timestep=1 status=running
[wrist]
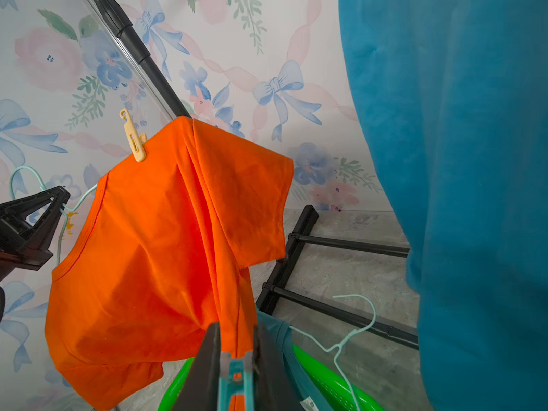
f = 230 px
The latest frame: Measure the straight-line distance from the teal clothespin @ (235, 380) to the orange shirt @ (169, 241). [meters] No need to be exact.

Approx. 0.21 meters.

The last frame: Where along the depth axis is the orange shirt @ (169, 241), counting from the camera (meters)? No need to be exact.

Approx. 0.25 meters.

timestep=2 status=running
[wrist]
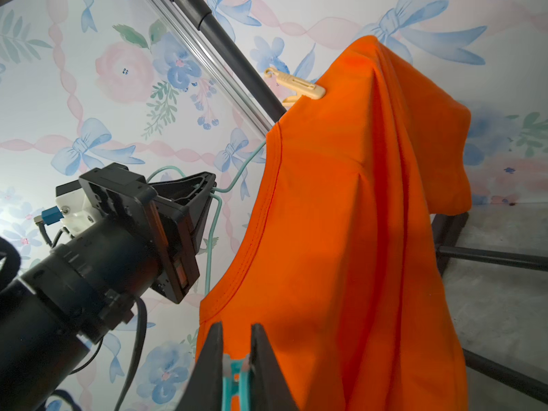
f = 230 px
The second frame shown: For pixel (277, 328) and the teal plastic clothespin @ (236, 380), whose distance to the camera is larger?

Pixel (277, 328).

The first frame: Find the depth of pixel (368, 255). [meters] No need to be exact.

Approx. 0.57 meters.

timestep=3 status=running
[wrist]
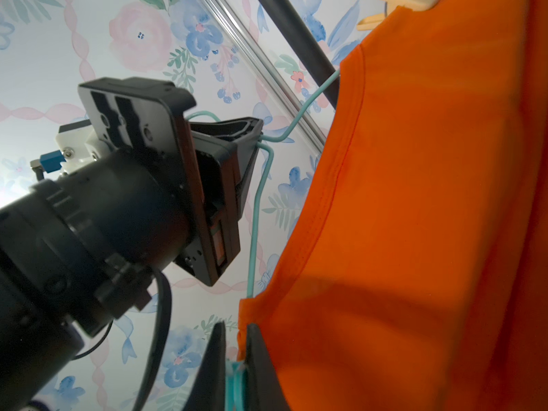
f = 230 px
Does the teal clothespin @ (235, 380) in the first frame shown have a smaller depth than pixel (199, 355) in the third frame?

Yes.

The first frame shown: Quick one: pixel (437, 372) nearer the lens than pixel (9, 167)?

Yes.

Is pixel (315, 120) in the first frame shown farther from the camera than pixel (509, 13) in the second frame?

Yes.

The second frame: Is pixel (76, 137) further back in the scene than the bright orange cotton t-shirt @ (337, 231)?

Yes.

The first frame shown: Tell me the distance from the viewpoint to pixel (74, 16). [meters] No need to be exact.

Approx. 0.55 meters.

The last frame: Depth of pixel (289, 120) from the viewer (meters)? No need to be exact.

Approx. 0.70 meters.

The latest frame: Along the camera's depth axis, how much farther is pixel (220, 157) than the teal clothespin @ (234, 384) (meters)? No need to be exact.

Approx. 0.03 meters.

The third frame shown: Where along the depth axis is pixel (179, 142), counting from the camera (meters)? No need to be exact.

Approx. 0.08 meters.

